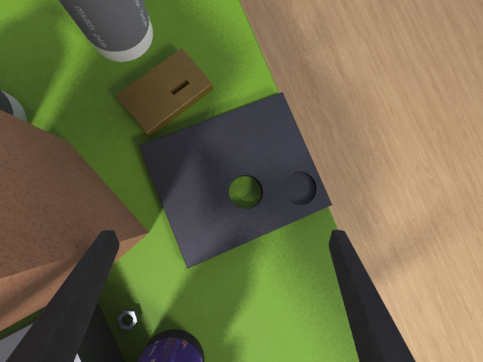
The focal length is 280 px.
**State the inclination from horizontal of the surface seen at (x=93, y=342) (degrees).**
90

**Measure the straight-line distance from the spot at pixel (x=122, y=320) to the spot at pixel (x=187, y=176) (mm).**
120

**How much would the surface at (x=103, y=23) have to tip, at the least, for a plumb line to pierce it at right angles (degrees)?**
90

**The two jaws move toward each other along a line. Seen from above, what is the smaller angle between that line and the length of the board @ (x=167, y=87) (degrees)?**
40

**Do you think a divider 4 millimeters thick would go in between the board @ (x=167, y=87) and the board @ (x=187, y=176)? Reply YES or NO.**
YES.

